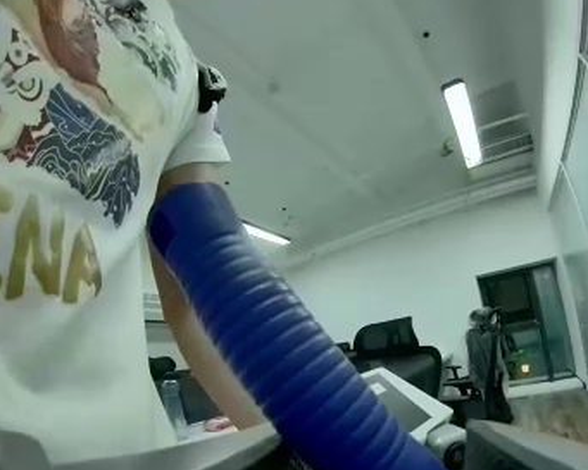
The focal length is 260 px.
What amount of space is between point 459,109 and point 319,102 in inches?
59.45

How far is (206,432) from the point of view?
3.502 feet

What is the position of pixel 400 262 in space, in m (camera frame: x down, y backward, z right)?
(0.405, -3.906, 1.678)

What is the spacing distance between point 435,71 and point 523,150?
59.87 inches

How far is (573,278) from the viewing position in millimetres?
1801

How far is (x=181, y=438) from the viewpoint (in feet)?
3.269

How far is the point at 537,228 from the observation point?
2.583m

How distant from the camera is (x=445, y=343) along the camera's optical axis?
3069mm

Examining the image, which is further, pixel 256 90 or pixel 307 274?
pixel 307 274

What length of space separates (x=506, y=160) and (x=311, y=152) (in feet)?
8.527

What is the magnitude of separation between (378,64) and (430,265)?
2789 millimetres

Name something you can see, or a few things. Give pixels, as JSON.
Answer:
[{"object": "blue grip", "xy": [300, 372]}]

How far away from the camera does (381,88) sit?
2.678 m

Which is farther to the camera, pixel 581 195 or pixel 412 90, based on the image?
pixel 412 90

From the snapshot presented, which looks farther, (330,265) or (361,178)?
(330,265)

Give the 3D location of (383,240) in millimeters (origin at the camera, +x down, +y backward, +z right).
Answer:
(54, -4220, 1474)

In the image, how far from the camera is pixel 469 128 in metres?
2.065

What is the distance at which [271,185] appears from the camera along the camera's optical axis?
4101 millimetres
